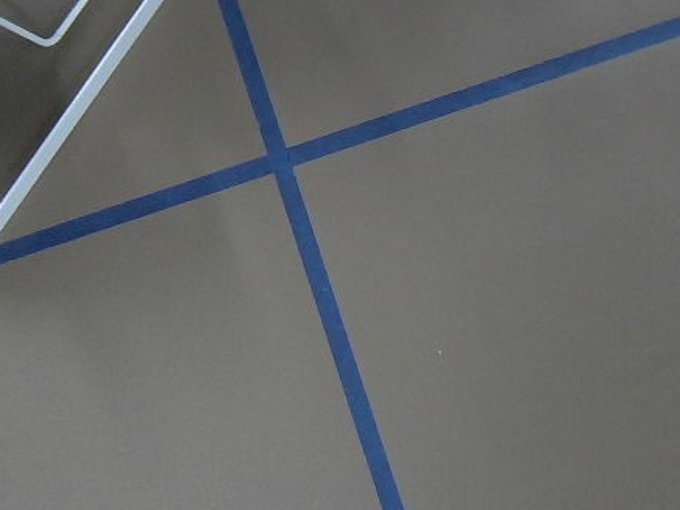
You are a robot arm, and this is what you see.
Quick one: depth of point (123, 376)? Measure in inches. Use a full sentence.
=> Point (123, 376) has a depth from the camera of 14.3 in.
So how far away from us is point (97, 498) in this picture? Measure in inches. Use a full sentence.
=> The range from the camera to point (97, 498) is 14.2 in.
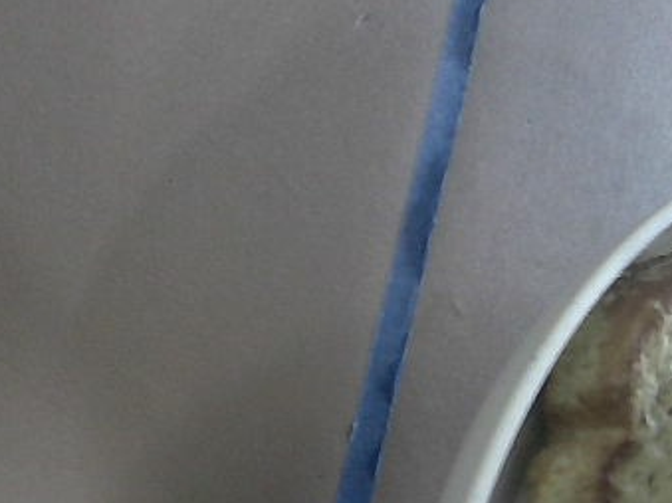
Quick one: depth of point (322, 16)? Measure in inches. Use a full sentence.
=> Point (322, 16) has a depth from the camera of 8.3 in.
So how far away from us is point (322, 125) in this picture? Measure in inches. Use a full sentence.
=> The range from the camera to point (322, 125) is 8.3 in.
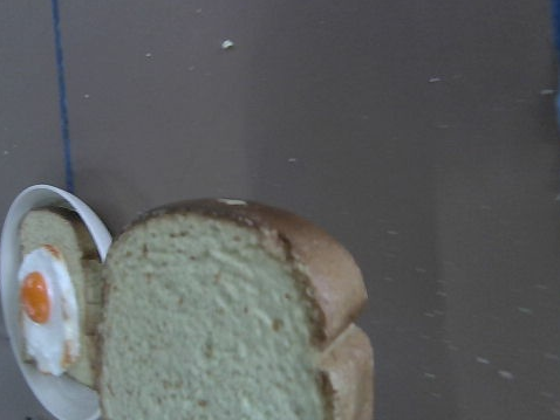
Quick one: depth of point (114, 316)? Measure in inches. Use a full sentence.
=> Point (114, 316) has a depth from the camera of 6.3 in.
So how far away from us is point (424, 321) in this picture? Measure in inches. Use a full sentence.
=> The range from the camera to point (424, 321) is 10.4 in.
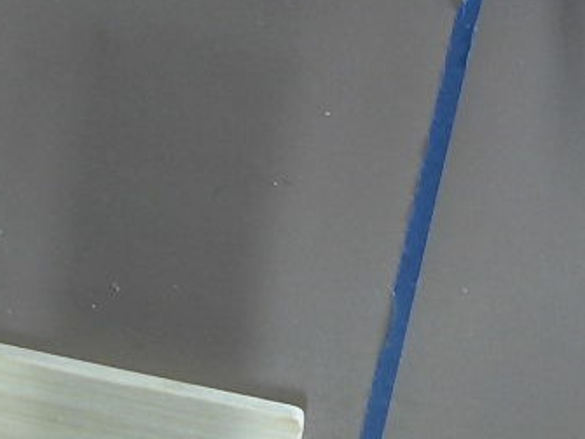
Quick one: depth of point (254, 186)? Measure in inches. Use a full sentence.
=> Point (254, 186) has a depth from the camera of 14.4 in.
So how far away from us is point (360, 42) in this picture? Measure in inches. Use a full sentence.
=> The range from the camera to point (360, 42) is 13.9 in.
